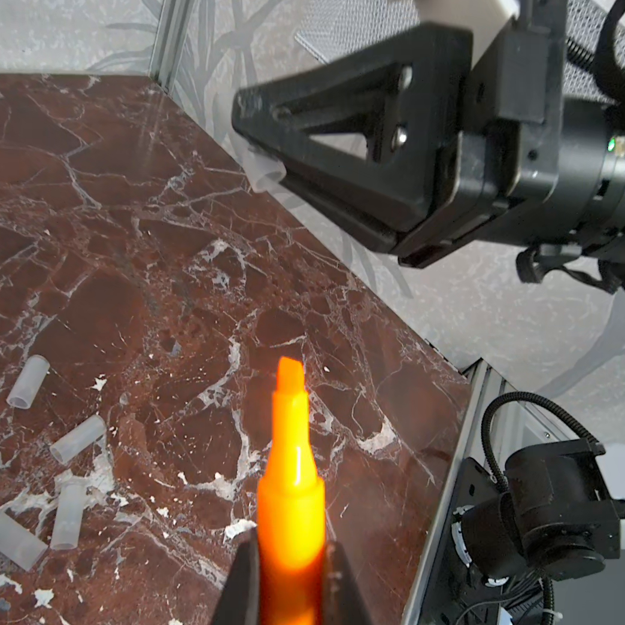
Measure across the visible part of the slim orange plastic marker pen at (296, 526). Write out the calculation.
True size ≈ 1.4 cm
Opposite edges: (257, 526), (325, 526)
Apparent size = 325 - 257 = 68 px
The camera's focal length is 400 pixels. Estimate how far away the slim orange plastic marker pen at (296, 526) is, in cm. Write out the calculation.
Distance = focal length · true size / apparent size = 400 · 1.4 / 68 = 8.2 cm
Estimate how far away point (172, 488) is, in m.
0.312
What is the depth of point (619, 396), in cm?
59.1
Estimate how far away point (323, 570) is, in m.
0.079
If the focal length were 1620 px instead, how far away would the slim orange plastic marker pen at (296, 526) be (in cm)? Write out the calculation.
Distance = focal length · true size / apparent size = 1620 · 1.4 / 68 = 33.4 cm
